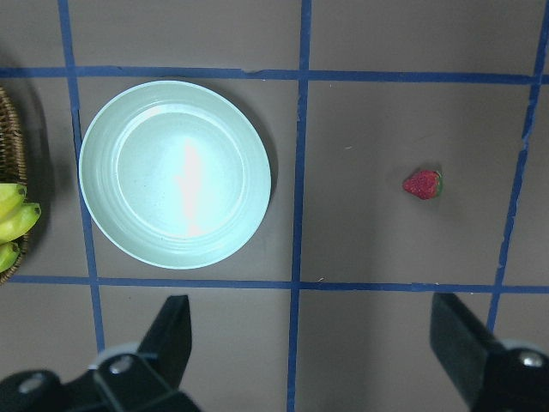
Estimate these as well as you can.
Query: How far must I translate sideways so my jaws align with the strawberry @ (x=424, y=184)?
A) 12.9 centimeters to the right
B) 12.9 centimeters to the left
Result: A
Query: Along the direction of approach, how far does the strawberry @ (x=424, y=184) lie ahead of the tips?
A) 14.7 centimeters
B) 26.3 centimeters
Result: B
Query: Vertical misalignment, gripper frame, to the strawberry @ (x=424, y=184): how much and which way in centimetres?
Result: 0.7 centimeters up.
